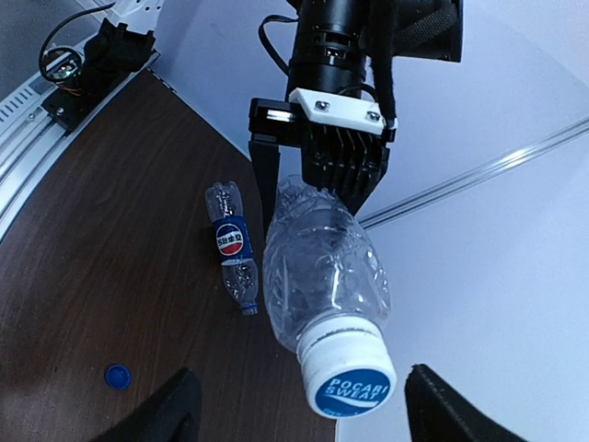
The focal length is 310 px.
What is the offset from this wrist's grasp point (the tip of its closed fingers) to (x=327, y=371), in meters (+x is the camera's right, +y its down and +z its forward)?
(0.007, -0.006, 0.000)

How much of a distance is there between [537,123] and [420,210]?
1.366ft

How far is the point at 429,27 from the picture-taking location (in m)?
0.161

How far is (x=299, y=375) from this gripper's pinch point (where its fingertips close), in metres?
0.547

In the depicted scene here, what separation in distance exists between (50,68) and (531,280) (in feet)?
3.252

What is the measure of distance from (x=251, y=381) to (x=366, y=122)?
47.6cm

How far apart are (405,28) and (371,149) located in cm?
9.5

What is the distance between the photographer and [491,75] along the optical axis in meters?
0.544

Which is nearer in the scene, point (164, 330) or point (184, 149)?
point (164, 330)

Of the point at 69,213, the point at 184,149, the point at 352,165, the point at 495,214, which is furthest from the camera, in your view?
the point at 495,214

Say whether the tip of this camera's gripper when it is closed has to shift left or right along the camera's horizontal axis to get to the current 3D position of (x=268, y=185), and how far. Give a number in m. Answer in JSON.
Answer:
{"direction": "left", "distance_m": 0.022}

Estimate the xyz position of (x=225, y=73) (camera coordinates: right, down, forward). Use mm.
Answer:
(-156, -311, 605)

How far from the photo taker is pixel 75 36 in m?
0.400

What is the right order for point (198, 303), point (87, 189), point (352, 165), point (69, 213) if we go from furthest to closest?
1. point (198, 303)
2. point (87, 189)
3. point (69, 213)
4. point (352, 165)

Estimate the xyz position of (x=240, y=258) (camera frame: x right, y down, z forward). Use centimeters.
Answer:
(-9.6, 6.4, 50.4)

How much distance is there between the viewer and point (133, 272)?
0.390 metres

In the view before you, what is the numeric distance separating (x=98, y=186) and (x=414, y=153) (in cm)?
68.5

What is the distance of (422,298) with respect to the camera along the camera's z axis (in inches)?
27.06

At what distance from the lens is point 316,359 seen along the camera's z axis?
9.9cm

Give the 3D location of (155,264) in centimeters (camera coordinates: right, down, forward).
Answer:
(-21.1, 6.7, 42.5)

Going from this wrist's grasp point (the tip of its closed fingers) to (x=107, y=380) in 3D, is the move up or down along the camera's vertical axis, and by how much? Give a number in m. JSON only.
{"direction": "down", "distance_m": 0.141}

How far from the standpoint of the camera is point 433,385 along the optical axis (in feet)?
0.246

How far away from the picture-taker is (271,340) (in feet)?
1.824

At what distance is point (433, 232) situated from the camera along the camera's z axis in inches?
30.38

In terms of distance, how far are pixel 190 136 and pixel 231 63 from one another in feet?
0.581

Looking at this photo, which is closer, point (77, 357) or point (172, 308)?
point (77, 357)
